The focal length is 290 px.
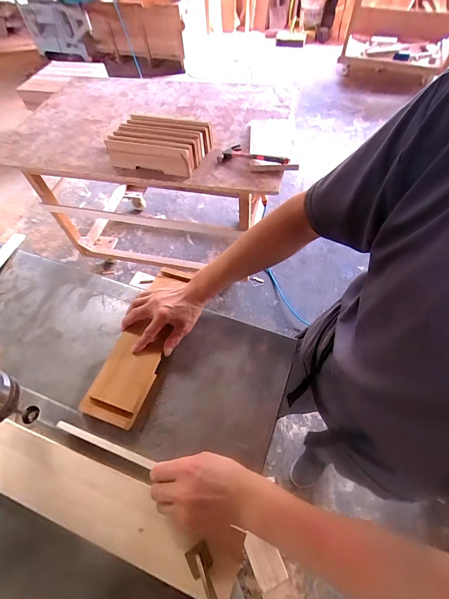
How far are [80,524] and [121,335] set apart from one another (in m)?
0.284

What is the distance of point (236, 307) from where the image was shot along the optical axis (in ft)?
5.331

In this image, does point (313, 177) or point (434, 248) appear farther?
point (313, 177)

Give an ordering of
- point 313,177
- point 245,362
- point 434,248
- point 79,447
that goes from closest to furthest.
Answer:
point 434,248, point 79,447, point 245,362, point 313,177

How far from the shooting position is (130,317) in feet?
1.797

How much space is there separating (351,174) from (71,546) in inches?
24.59

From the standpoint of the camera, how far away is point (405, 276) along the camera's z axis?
0.981ft

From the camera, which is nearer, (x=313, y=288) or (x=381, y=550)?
(x=381, y=550)

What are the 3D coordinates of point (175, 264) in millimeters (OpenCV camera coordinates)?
(-276, -201, 1668)

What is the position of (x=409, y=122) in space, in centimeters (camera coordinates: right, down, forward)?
(18.1, -17.3, 28.7)

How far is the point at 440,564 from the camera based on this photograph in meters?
0.293

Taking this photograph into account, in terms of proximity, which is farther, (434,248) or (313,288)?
(313,288)

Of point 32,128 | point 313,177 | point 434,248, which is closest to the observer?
point 434,248

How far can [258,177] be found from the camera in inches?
40.68

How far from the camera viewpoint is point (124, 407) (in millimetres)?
491

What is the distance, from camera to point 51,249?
2.062 m

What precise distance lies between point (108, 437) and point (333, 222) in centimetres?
47.4

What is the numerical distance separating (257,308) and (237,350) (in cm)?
112.1

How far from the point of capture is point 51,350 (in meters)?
0.577

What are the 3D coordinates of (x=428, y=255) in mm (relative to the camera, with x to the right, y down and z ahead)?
(188, -40, 271)

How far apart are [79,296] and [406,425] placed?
2.034 ft

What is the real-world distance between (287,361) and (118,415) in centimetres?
30.8

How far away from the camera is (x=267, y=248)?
1.708 ft
